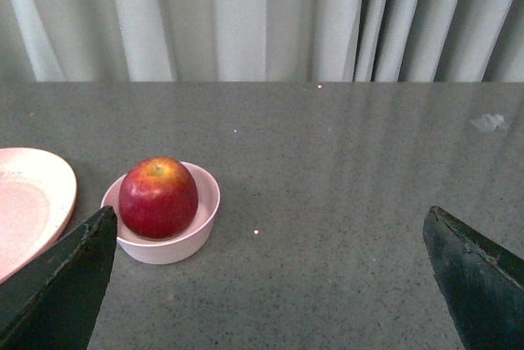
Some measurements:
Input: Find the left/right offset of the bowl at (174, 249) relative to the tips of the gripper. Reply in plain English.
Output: For the fingers to line up with the bowl, the hand should shift 7.1 cm to the left.
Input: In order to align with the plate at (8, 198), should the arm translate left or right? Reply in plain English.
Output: Compared with the jaws, the plate at (8, 198) is off to the left.
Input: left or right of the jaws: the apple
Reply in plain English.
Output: To line up with the apple, the gripper must shift left.
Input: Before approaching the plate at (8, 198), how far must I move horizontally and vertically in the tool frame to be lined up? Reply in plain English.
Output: In the gripper frame, pointing the fingers straight at the plate at (8, 198) calls for a shift of 28.4 cm to the left and 21.7 cm down.
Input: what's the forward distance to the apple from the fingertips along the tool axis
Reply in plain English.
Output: The axial distance from the jaws to the apple is 19.4 cm.
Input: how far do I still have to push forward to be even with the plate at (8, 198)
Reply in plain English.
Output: To be level with the plate at (8, 198), the gripper must still advance 26.4 cm.
